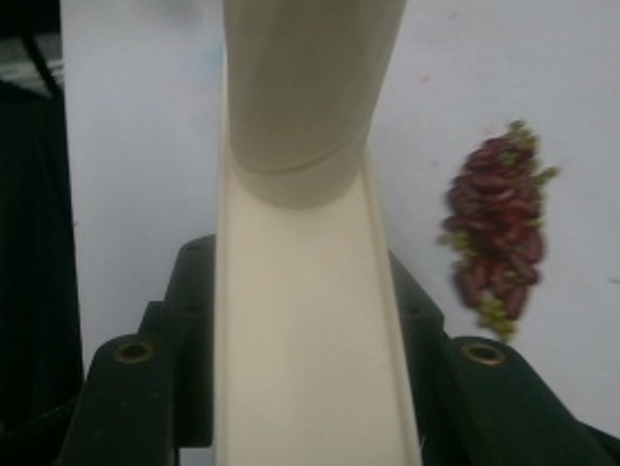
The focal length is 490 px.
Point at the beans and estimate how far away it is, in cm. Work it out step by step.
Location: (496, 230)
Opposite edges: (445, 221), (542, 236)
Size in pixels = sqrt((542 - 445)^2 + (236 - 221)^2) = 98 px
Actual size ≈ 4.0 cm
Depth = focal length * actual size / size in pixels = 490 * 4.0 / 98 = 20.0 cm
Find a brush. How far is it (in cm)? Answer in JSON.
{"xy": [304, 364], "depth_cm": 7.5}
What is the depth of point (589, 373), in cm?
16.9
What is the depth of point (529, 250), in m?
0.19
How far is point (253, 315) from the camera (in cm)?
8.0
